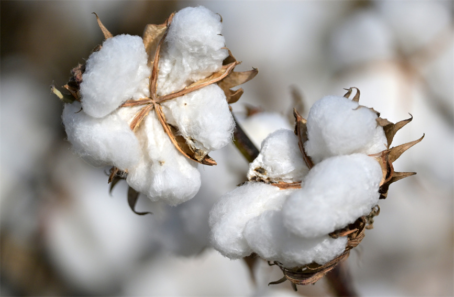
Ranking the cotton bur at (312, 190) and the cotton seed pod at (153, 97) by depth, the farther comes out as the cotton seed pod.
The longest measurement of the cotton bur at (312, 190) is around 86 millimeters.
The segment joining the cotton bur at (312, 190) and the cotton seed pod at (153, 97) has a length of 81 millimeters.
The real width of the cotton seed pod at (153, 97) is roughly 67 millimeters.
